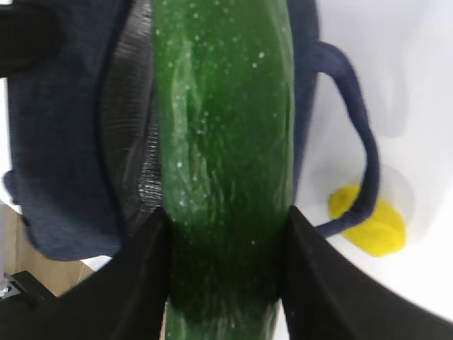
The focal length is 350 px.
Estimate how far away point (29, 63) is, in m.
0.127
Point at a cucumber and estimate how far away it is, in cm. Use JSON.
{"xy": [226, 142], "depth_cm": 9.1}
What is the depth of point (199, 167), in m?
0.093
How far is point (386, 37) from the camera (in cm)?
30.3
